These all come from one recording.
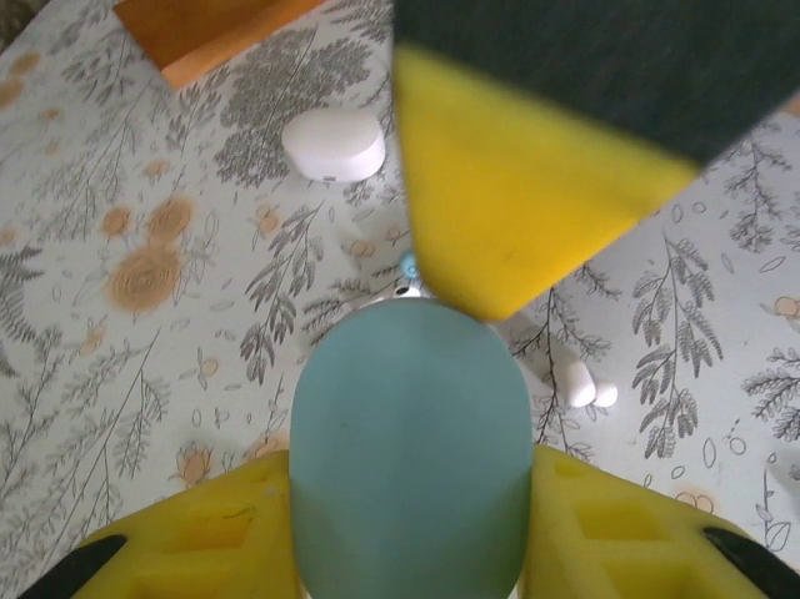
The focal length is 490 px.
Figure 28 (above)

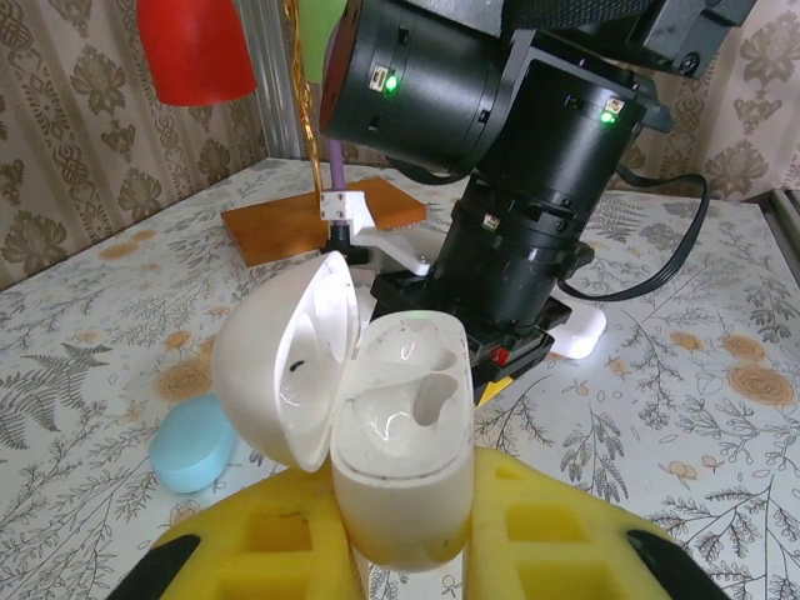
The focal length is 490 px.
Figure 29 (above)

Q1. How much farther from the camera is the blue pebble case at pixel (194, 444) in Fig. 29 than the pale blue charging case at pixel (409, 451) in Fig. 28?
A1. 20.0 centimeters.

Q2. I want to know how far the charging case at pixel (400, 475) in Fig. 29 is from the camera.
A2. 6.1 centimeters.

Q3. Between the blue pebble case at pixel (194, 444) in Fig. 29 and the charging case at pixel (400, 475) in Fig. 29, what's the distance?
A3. 24.8 centimeters.

